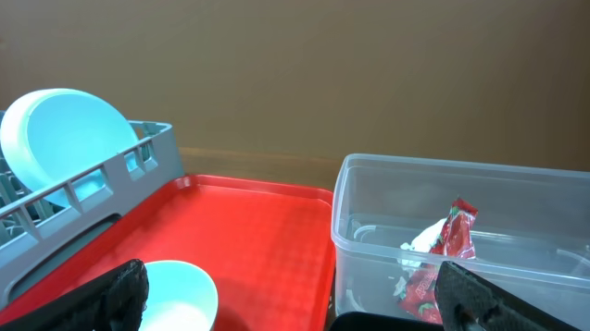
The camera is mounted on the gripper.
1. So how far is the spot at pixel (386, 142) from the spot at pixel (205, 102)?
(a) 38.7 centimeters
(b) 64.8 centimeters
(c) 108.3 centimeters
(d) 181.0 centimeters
(a) 38.7 centimeters
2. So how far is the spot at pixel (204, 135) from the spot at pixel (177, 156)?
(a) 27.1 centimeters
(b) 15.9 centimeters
(b) 15.9 centimeters
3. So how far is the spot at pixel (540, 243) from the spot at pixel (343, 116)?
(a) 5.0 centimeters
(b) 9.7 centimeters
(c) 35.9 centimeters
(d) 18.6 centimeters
(c) 35.9 centimeters
